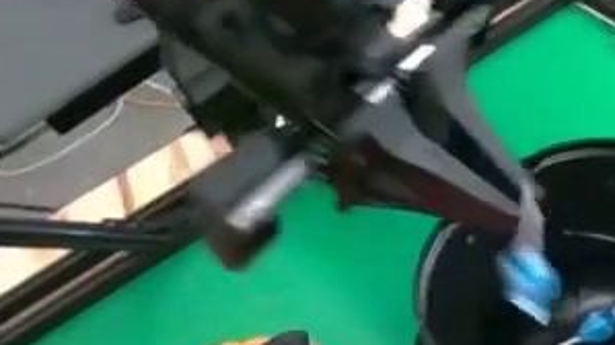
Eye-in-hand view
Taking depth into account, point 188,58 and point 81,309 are 28.2 centimetres apart.
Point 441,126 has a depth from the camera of 28.1 centimetres.
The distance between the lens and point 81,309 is 69.9 centimetres.
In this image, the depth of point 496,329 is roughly 40.6 centimetres.
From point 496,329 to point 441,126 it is 18.4 centimetres.
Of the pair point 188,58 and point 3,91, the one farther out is point 3,91.
